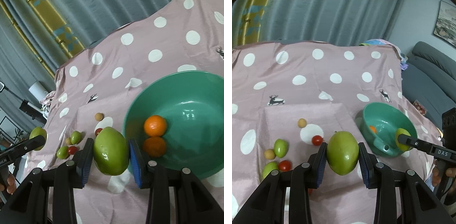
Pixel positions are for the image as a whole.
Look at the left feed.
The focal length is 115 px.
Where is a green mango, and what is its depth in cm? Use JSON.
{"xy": [110, 151], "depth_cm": 9.7}
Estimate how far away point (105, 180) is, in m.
0.211
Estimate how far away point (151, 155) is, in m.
0.175
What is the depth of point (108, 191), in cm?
16.1
